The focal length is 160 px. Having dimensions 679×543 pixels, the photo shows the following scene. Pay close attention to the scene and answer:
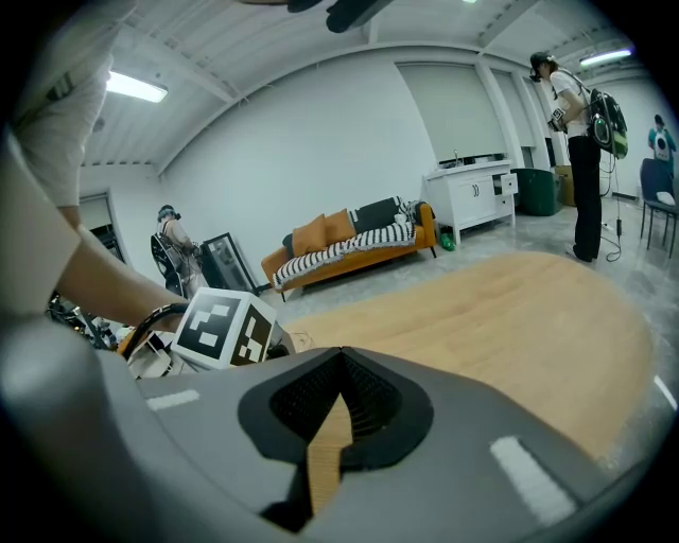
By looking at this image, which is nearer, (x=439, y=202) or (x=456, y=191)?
(x=456, y=191)

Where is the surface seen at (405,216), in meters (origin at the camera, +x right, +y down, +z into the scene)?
(0.566, -0.475, 1.285)

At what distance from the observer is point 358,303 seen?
16.96 inches

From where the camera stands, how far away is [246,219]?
181.7 cm

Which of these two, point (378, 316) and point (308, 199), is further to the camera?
point (308, 199)

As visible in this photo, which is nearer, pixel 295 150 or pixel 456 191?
pixel 456 191

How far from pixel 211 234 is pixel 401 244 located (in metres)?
2.459

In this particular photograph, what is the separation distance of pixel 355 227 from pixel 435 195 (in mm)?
883

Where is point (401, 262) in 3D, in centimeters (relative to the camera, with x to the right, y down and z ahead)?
(57.3, -9.0, 143.8)

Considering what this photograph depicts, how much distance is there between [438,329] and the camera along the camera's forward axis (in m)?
0.271

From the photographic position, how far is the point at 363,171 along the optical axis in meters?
1.523

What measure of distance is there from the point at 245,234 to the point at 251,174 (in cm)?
76.1

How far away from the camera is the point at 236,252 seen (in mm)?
1904

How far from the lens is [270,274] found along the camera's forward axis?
1437mm

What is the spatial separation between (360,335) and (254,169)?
2.123m

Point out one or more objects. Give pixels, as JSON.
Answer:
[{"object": "backpack", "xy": [603, 124]}]

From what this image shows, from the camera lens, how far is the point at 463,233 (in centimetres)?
146.3

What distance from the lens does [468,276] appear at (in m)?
0.351
